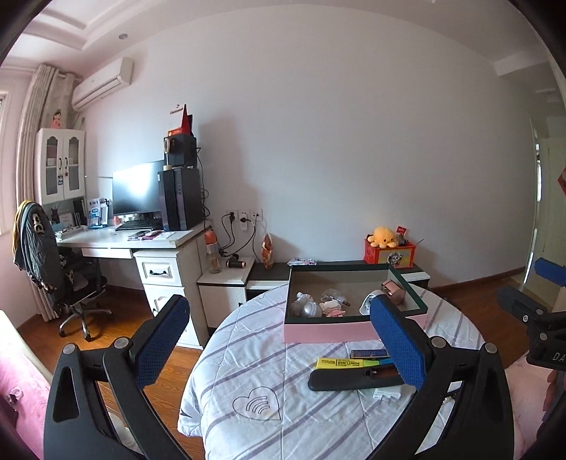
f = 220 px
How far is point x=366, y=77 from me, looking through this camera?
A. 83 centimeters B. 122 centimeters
B.
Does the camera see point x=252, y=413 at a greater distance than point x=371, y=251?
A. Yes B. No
B.
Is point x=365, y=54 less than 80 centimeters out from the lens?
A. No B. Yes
A.
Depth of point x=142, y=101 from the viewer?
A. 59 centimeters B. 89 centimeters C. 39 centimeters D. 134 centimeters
D.
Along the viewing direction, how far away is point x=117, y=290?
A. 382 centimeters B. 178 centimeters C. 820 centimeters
B.
